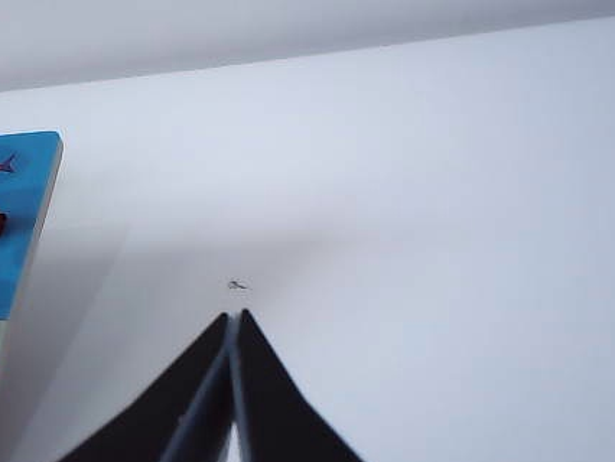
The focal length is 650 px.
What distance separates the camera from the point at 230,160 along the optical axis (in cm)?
40.2

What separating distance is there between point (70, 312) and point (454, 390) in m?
0.172

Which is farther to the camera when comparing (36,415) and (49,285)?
(49,285)

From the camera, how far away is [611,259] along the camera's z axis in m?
0.290

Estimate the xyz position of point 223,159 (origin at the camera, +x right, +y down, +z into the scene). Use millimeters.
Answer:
(-53, -45, 405)

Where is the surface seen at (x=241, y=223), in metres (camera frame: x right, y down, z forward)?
(-0.035, -0.004, 0.343)

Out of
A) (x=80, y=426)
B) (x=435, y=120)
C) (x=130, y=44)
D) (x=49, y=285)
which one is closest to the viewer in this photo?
(x=80, y=426)

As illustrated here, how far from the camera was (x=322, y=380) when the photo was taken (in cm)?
24.8

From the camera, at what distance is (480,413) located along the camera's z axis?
0.754 ft

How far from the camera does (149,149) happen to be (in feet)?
1.407

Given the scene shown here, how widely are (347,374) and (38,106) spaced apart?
39.2 cm

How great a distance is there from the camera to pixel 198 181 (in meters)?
0.386

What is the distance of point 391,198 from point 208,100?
201 millimetres

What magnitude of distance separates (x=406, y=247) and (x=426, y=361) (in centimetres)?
7.2

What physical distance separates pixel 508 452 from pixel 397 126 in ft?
0.791

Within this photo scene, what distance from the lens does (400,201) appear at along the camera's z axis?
344 millimetres

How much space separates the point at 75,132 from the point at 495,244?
1.019ft

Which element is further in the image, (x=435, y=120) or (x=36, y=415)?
(x=435, y=120)

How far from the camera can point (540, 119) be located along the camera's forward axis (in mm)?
400

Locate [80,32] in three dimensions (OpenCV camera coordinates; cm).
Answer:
(-19.6, -17.1, 55.3)

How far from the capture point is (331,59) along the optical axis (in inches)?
20.63

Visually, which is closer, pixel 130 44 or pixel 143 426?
pixel 143 426

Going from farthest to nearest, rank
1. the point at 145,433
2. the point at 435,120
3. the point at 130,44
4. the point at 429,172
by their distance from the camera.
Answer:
the point at 130,44 → the point at 435,120 → the point at 429,172 → the point at 145,433
